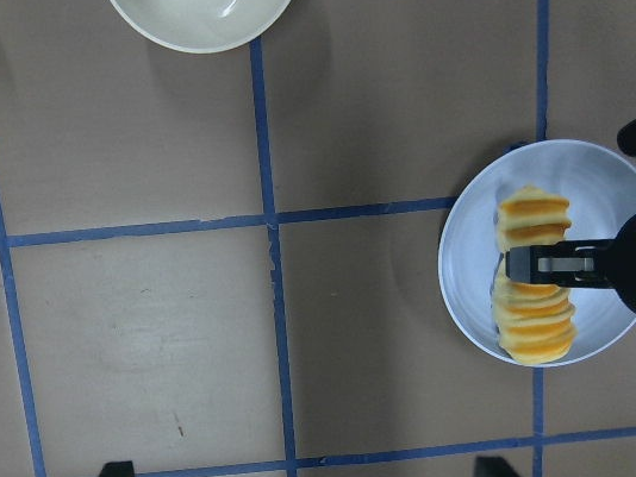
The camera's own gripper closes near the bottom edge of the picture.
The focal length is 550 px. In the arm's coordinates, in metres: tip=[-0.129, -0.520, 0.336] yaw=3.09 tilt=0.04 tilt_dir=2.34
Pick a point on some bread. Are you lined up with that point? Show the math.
Bread: pixel (531, 312)
Where the gripper would land: (263, 283)
Offset right in the picture ≈ 0.214 m
Offset up in the picture ≈ -0.020 m
Picture right, in the arm's axes = (cos(yaw), sin(yaw)) = (cos(3.09), sin(3.09)) = (-0.999, 0.052)
Picture up, in the arm's axes = (-sin(yaw), cos(yaw)) = (-0.052, -0.999)
Move = offset right × picture right + offset up × picture up = 0.214 × (-0.999, 0.052) + (-0.020) × (-0.052, -0.999) = (-0.213, 0.031) m
New position = tip + move = (-0.129, -0.520) + (-0.213, 0.031) = (-0.342, -0.489) m
Length of the move = √((-0.213)² + 0.031²) = 0.215 m
Lined up (within 0.02 m)? 0.215 ≥ 0.02, so no
